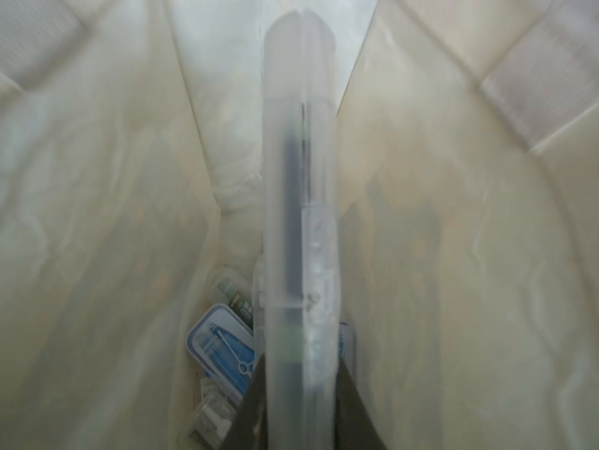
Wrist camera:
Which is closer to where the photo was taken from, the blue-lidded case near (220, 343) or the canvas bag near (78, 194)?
the canvas bag
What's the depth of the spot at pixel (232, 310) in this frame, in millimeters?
264 mm
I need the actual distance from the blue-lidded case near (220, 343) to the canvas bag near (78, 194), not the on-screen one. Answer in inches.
7.1 in
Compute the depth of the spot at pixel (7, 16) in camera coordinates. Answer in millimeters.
78 mm
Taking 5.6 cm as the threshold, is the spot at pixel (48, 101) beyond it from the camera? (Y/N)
Y
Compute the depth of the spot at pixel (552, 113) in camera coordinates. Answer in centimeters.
9.4 cm
